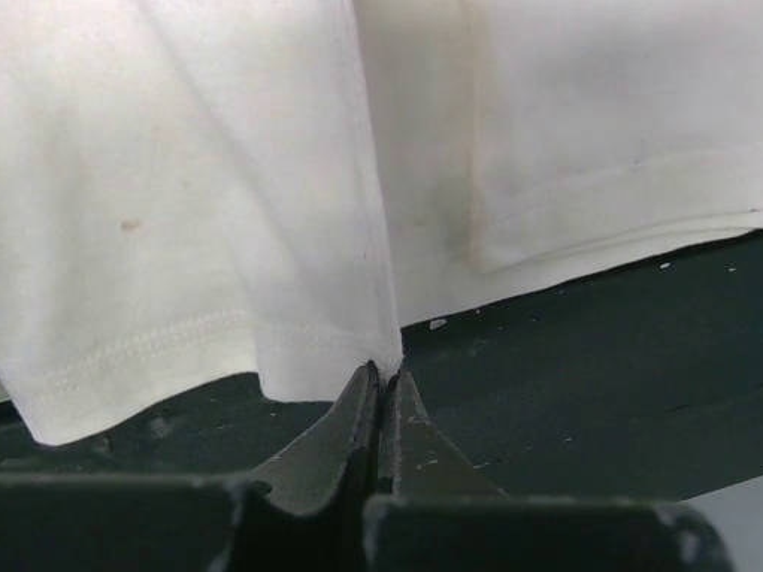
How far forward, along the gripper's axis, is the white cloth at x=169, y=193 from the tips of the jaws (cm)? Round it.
4

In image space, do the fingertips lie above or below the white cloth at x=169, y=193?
below

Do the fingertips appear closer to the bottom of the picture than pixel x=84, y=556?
no

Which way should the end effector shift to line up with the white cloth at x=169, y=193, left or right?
left

